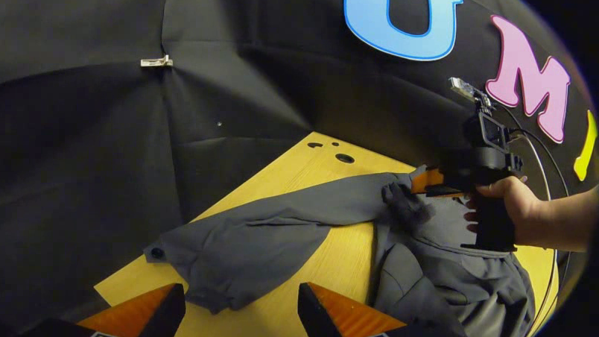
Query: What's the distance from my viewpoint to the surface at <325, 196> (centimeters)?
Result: approximately 45 centimeters
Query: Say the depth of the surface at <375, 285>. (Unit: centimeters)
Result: approximately 27 centimeters
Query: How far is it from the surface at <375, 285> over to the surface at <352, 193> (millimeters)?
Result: approximately 234 millimeters
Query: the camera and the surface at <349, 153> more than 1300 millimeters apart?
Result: no
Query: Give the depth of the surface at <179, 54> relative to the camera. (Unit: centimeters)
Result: approximately 55 centimeters
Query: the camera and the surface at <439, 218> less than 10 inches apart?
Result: no
